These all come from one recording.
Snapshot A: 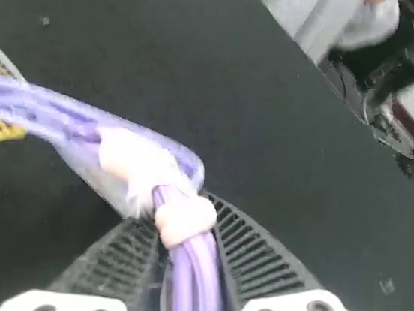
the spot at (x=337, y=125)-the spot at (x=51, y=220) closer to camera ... The spot at (x=51, y=220)
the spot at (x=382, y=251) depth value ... 43.4 cm
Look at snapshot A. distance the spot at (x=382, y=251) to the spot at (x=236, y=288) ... 41.8 cm
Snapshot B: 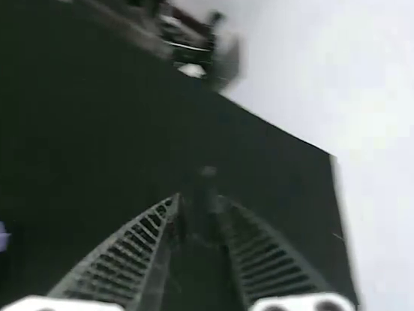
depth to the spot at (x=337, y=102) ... 79.4 cm
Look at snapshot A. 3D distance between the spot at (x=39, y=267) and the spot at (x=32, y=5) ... 27.2 cm
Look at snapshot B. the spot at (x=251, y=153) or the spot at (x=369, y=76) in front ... The spot at (x=251, y=153)
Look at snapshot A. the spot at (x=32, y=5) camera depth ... 36.9 cm
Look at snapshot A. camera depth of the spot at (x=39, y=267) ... 28.9 cm
